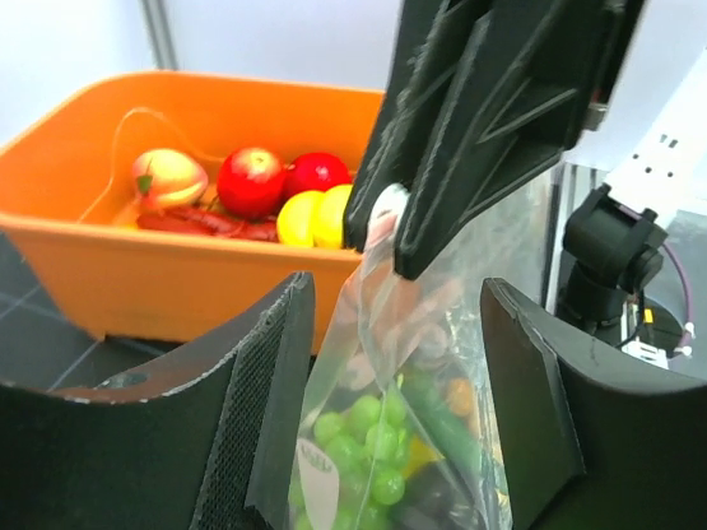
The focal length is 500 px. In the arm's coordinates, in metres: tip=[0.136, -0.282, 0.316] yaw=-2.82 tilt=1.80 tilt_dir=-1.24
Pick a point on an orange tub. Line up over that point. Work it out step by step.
Orange tub: pixel (129, 282)
Going straight down, the gripper lands at: (397, 288)
Offset right in the picture: about -0.208 m
Offset up in the picture: about 0.183 m
Picture right, in the arm's axes = (cos(yaw), sin(yaw)) = (cos(-2.82), sin(-2.82)) = (-0.949, -0.316)
Picture up, in the arm's axes = (-sin(yaw), cos(yaw)) = (0.316, -0.949)
Move = offset right * picture right + offset up * picture up = -0.208 * (-0.949, -0.316) + 0.183 * (0.316, -0.949) = (0.255, -0.108) m
New position = tip + move = (0.136, -0.282) + (0.255, -0.108) = (0.391, -0.390) m
Length of the move = sqrt(0.255^2 + (-0.108)^2) = 0.277 m
Lined up before the move (within 0.02 m)? 0.277 >= 0.02, so no
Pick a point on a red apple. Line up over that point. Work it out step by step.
Red apple: pixel (252, 173)
Going straight down, the gripper lands at: (397, 288)
Offset right in the picture: about -0.155 m
Offset up in the picture: about 0.370 m
Picture right, in the arm's axes = (cos(yaw), sin(yaw)) = (cos(-2.82), sin(-2.82)) = (-0.949, -0.316)
Picture up, in the arm's axes = (-sin(yaw), cos(yaw)) = (0.316, -0.949)
Move = offset right * picture right + offset up * picture up = -0.155 * (-0.949, -0.316) + 0.370 * (0.316, -0.949) = (0.264, -0.302) m
New position = tip + move = (0.136, -0.282) + (0.264, -0.302) = (0.400, -0.584) m
Length of the move = sqrt(0.264^2 + (-0.302)^2) = 0.401 m
Lined up before the move (within 0.02 m)? 0.401 >= 0.02, so no
